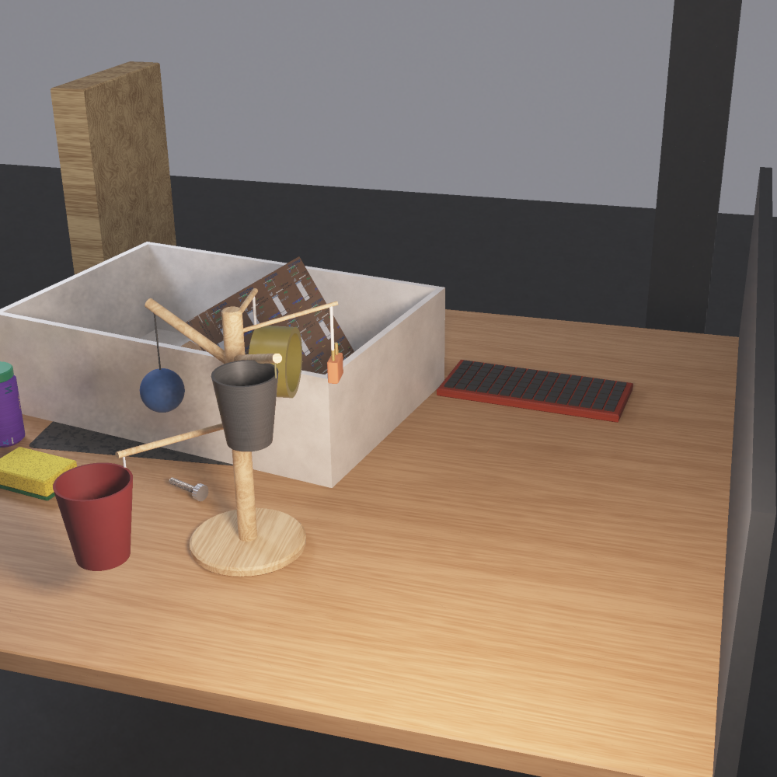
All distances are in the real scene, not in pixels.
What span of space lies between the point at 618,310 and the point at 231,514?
336.9cm

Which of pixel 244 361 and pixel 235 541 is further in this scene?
pixel 235 541

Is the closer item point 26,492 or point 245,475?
point 245,475

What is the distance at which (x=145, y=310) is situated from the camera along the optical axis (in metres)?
2.162

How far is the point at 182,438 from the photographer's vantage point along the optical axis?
138.2cm

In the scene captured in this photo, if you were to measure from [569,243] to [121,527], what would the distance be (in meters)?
4.421

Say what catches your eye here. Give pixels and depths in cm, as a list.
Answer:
- keyboard (537,390): 190.9 cm
- bolt (196,491): 160.9 cm

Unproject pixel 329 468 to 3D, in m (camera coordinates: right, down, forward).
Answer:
(-0.083, 0.113, 1.640)

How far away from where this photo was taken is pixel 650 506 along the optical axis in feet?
5.241

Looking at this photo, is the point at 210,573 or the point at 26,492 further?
the point at 26,492

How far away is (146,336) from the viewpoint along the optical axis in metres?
2.171

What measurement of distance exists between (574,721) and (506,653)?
128 mm

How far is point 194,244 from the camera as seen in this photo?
218.29 inches

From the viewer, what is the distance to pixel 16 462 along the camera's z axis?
1665 mm

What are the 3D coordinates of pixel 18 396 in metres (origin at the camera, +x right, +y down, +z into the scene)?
(-0.563, 0.012, 1.766)

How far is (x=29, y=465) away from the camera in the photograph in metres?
1.656

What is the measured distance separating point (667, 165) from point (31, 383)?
74.41 inches

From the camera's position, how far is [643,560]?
1.476 m
